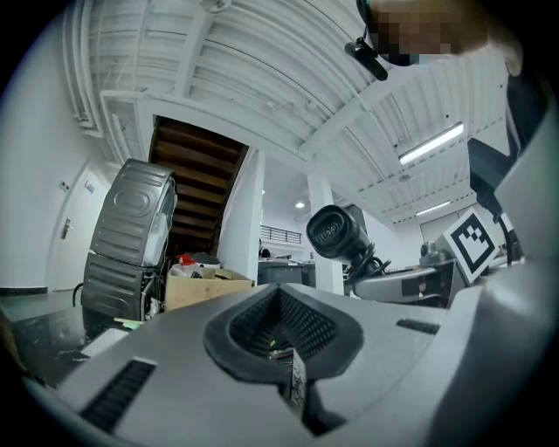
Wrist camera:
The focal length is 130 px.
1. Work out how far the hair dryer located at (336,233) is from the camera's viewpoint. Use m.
The depth is 0.15 m.
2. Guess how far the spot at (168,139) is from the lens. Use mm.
Roughly 1212 mm from the viewpoint.
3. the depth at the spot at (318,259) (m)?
1.48 m.
